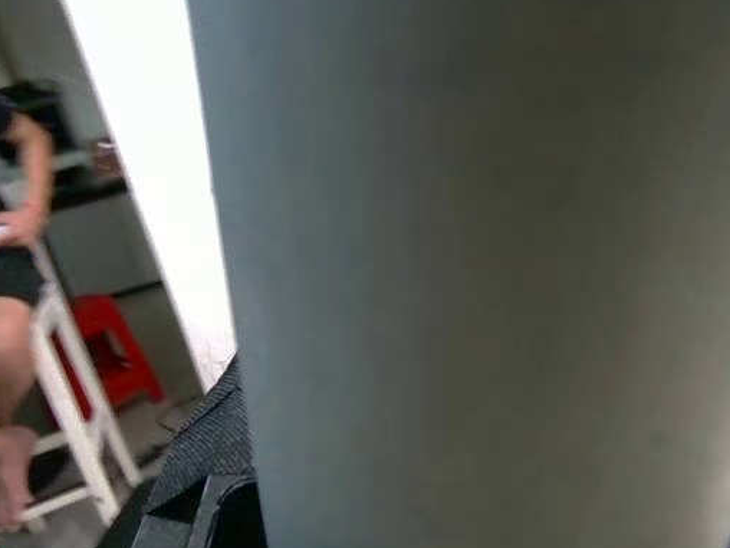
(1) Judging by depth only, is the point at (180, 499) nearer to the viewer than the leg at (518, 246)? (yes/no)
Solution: No.
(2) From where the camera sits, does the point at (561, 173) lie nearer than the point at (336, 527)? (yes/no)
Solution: Yes.
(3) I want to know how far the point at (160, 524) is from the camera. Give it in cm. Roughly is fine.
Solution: Roughly 7 cm.
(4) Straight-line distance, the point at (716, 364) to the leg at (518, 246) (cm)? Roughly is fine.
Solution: Roughly 2 cm.
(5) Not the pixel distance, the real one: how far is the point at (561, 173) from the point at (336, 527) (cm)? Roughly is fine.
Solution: Roughly 4 cm.
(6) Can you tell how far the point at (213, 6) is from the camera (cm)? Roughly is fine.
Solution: Roughly 5 cm.
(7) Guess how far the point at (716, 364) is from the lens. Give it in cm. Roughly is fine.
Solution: Roughly 5 cm.
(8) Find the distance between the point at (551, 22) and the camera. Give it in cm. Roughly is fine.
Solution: Roughly 4 cm.
